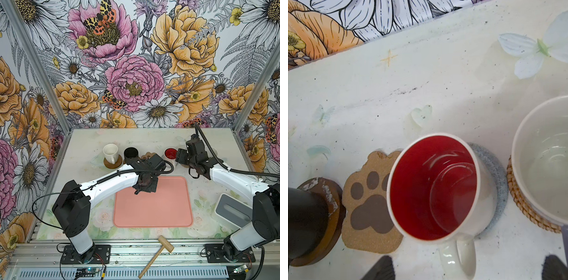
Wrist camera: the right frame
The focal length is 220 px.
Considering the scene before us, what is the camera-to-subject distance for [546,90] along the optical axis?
24.4cm

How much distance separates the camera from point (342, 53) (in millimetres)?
452

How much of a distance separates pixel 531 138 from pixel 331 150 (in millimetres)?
312

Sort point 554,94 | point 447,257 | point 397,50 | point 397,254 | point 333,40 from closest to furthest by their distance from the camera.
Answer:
point 447,257
point 554,94
point 397,254
point 397,50
point 333,40

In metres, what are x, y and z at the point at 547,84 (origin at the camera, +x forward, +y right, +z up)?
(0.246, 0.150, 0.064)

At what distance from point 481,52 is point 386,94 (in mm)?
161

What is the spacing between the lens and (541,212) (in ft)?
0.426

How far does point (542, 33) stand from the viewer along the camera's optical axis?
27.3 centimetres

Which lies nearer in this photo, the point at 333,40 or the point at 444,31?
the point at 444,31

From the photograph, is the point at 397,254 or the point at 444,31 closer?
the point at 397,254

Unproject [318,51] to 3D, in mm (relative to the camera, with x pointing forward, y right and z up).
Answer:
(504, -221, 173)

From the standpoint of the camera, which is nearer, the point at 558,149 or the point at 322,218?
the point at 558,149

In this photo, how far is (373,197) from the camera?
30.0cm

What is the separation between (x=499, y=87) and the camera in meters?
0.276

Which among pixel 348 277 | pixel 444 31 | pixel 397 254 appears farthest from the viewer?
pixel 444 31

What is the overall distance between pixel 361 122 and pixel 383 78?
0.078 metres

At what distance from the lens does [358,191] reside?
0.315 metres

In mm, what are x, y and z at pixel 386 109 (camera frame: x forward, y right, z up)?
(353, -61, 44)

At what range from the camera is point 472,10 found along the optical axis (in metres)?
0.344

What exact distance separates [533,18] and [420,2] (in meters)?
0.196

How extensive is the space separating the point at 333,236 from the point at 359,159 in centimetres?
9.8

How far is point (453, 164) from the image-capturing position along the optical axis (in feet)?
0.805

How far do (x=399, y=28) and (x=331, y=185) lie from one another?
11.37 inches
